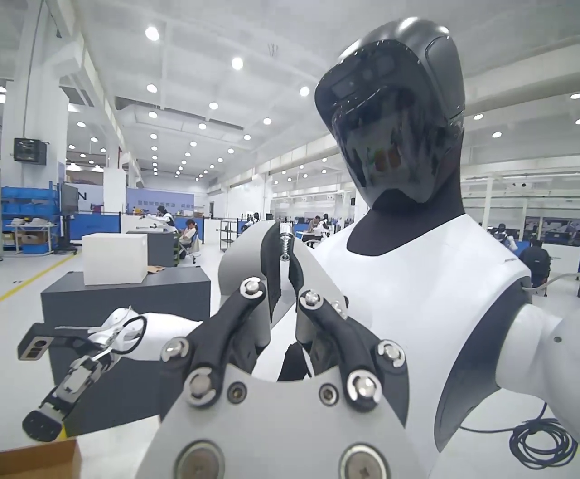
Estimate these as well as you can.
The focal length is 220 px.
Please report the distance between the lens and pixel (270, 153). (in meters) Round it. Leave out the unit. 7.5
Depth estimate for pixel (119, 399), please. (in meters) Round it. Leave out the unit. 1.1
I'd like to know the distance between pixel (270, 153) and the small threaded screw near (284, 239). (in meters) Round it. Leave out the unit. 8.0
